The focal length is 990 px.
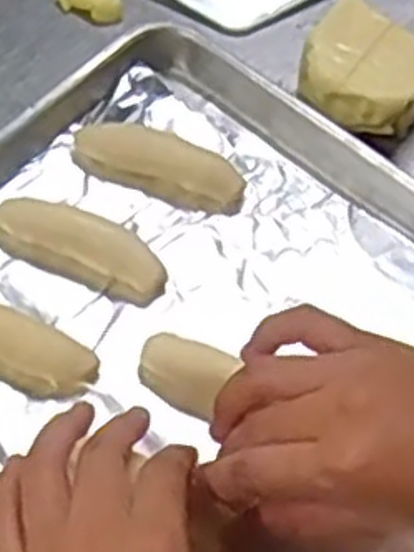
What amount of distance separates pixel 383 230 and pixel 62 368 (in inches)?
6.33

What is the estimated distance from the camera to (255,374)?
1.264ft

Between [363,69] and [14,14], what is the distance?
20.1cm

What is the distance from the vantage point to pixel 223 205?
0.473m

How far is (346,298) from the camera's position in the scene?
457mm

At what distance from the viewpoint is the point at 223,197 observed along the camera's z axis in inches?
18.56

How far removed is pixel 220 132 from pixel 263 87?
0.103ft

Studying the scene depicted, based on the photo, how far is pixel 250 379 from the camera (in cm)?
38.5

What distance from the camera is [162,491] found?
0.353 meters

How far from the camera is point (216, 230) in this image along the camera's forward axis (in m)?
0.471

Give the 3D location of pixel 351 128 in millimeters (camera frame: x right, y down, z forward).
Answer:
(71, -73, 484)

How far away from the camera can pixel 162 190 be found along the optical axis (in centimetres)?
47.8

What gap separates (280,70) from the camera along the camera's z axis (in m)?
0.528

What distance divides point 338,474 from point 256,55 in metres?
0.269

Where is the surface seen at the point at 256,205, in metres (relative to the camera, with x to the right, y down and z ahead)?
(0.024, -0.034, 0.476)

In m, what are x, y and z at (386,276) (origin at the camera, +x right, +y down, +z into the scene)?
(0.083, 0.000, 0.458)
